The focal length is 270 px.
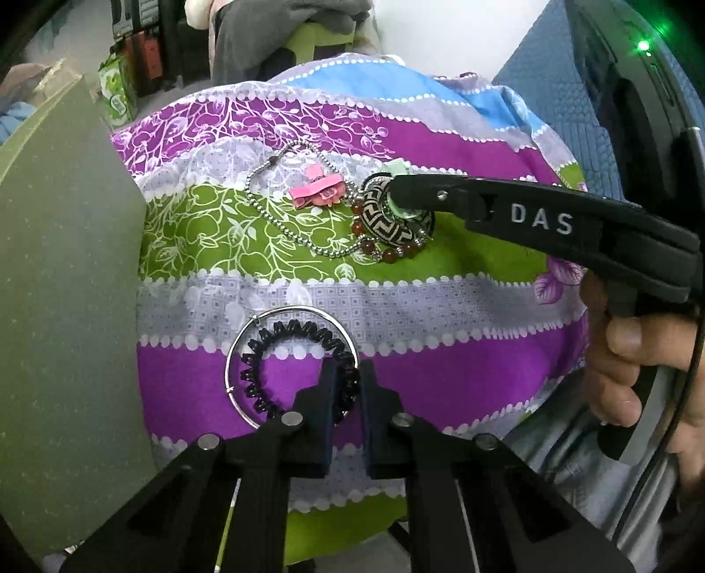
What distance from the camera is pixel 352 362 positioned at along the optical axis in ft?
0.429

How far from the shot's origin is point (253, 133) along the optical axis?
17.6cm

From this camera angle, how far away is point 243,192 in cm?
15.4

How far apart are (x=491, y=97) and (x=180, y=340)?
0.424 metres

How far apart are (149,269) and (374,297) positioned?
134mm

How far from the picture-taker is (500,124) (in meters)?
0.266

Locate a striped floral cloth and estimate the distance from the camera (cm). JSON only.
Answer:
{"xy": [439, 378], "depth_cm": 13.4}

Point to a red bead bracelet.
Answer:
(386, 254)

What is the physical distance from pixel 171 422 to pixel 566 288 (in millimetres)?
293

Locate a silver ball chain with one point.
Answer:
(285, 231)

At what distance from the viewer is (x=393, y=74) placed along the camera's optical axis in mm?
239

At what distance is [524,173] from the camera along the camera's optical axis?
223mm

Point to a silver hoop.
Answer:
[291, 365]

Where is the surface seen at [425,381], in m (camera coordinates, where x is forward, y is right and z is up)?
(0.133, 0.041, -0.044)

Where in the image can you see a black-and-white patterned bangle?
[386, 221]

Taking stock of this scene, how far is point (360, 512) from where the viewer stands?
0.102 meters

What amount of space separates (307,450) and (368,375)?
0.044 metres

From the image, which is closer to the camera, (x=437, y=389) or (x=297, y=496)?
(x=297, y=496)

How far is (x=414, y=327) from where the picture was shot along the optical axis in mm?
146

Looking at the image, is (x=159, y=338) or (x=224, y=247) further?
(x=224, y=247)

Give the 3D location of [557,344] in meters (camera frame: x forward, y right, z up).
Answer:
(0.165, 0.166, -0.038)

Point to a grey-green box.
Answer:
(65,265)

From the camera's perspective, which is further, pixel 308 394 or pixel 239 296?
pixel 239 296
